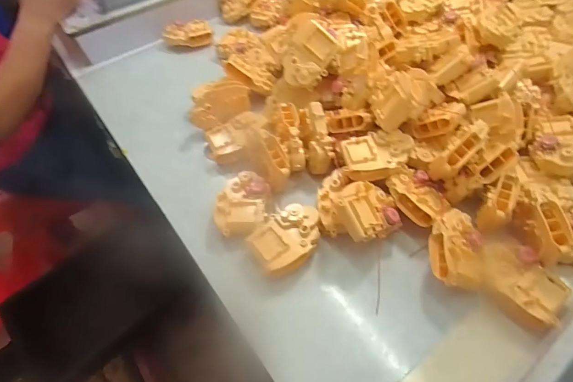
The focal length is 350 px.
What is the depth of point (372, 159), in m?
0.466
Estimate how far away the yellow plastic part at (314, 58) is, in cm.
54.3
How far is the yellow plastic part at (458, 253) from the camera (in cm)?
41.2
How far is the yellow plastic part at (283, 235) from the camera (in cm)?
45.2
